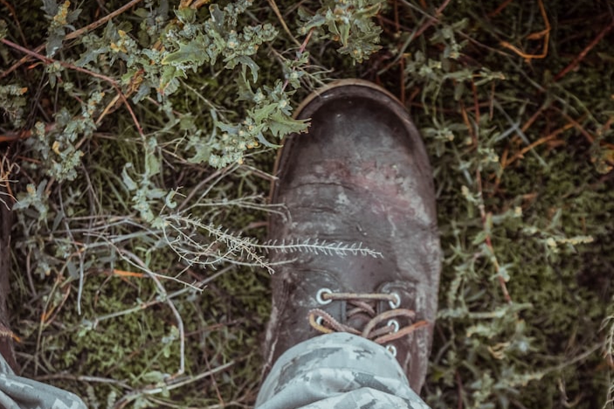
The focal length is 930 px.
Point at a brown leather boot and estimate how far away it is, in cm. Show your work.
Location: (355, 209)
Endpoints: (348, 80), (416, 390)
Apparent span = √((416 - 348)² + (390 - 80)²) = 317 px
Actual span ≈ 20.4 cm
Depth = focal length × actual span / apparent span = 930 × 20.4 / 317 = 59.8 cm
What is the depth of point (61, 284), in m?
0.603
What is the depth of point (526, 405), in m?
0.631
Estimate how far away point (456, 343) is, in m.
0.629
